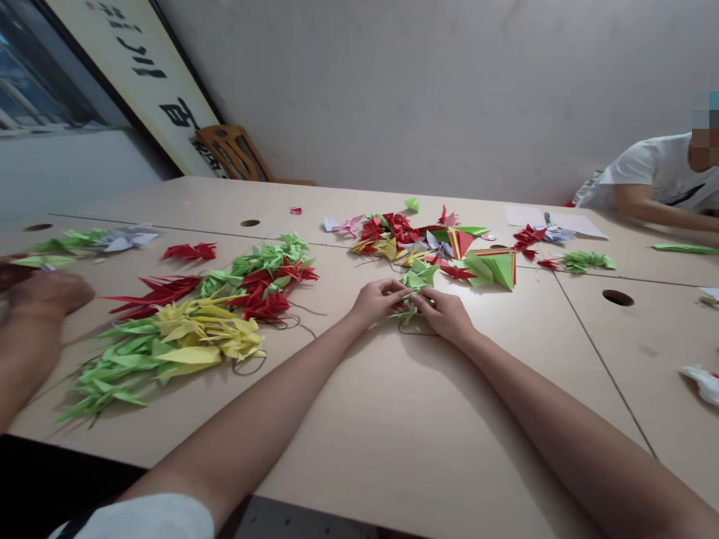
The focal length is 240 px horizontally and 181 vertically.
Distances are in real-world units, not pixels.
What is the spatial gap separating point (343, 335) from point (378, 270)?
236 mm

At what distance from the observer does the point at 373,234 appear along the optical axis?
599mm

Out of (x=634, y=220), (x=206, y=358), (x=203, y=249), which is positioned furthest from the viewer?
(x=634, y=220)

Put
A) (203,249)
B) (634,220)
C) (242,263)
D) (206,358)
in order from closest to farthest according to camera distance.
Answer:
1. (206,358)
2. (242,263)
3. (203,249)
4. (634,220)

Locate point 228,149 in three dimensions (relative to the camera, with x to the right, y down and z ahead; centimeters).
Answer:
(-99.1, -123.0, 201.7)

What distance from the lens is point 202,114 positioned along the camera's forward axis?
5.875 ft

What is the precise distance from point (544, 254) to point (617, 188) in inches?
21.47

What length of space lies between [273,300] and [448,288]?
330 mm

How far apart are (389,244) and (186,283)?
42.4 cm

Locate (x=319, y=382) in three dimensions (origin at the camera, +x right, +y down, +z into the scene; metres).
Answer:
(-0.048, 0.188, 0.308)

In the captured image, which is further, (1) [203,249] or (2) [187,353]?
(1) [203,249]

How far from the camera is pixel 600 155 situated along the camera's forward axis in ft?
4.66

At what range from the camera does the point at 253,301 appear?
0.45 m

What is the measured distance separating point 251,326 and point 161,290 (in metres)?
0.23

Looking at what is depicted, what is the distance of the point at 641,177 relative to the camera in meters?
0.65

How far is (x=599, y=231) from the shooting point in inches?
25.51

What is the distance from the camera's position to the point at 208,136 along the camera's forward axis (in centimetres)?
185.1

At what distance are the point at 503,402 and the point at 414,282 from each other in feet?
0.87

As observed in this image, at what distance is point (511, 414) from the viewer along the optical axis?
0.829 feet

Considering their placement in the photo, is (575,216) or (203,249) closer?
(203,249)

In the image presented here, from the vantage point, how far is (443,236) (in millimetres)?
580

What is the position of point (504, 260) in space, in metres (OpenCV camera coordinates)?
(0.307, -0.026, 0.459)
